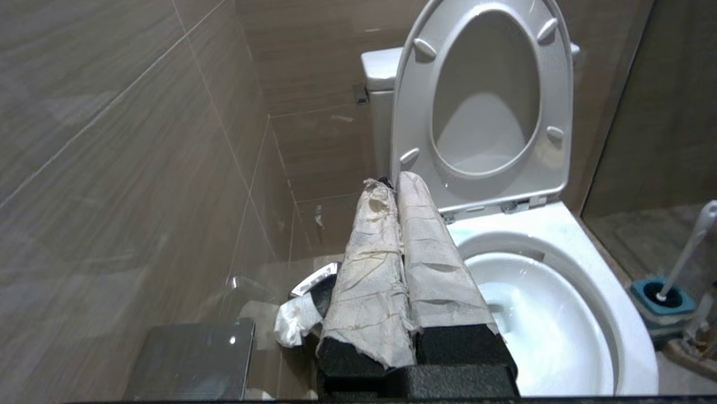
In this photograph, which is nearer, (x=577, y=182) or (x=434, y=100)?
(x=434, y=100)

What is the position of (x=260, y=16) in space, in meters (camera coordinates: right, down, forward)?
(-0.227, -0.451, 0.880)

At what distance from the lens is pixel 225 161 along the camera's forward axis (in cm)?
66.1

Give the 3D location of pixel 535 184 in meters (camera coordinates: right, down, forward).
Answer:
(0.414, -0.050, 0.848)

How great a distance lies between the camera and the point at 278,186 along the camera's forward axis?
105.2 cm

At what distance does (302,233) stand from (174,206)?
0.871m

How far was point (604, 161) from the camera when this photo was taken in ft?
3.691

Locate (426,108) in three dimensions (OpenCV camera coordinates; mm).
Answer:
(139, -192, 728)

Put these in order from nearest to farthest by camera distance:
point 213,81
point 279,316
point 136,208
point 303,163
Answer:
point 136,208, point 213,81, point 279,316, point 303,163

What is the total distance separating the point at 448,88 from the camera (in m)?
0.723

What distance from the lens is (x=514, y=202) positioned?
86.7 cm

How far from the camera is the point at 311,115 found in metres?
1.061

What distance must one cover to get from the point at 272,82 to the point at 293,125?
0.137m

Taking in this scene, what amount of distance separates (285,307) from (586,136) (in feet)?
3.269

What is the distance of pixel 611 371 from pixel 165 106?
0.824 meters

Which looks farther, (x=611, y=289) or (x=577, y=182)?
(x=577, y=182)

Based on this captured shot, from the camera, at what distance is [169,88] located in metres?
0.490

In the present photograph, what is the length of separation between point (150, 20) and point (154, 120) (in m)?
0.135

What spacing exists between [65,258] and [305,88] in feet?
2.658

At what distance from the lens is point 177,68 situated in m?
0.521

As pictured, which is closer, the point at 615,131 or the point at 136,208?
the point at 136,208

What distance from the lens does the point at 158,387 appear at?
0.327m

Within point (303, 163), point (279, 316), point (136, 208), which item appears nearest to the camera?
point (136, 208)
